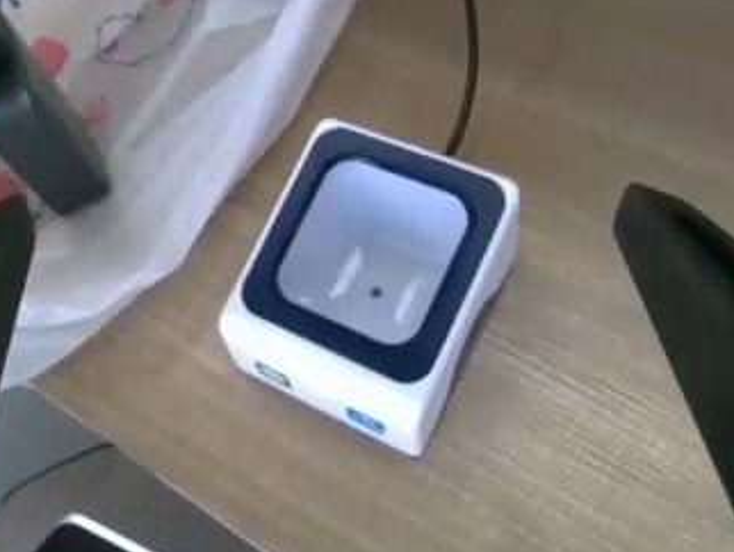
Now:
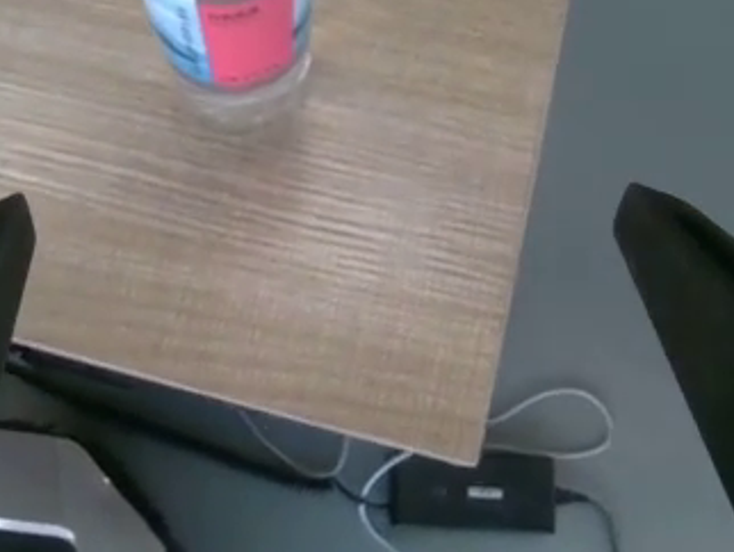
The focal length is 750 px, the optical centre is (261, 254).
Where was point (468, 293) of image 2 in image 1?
out of view
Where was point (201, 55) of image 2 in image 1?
out of view
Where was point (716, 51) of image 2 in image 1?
out of view
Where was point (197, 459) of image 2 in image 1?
out of view
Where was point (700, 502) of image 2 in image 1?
out of view
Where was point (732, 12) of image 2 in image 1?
out of view
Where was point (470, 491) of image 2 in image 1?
out of view
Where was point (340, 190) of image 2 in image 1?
out of view
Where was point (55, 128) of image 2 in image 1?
out of view
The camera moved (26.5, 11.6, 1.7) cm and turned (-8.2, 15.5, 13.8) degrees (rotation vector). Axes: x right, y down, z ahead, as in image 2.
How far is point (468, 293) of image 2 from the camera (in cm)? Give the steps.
In image 1: out of view, so can't triangulate
Estimated depth ≈ 30.8 cm
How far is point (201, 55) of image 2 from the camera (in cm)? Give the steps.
In image 1: out of view, so can't triangulate
Estimated depth ≈ 24.9 cm
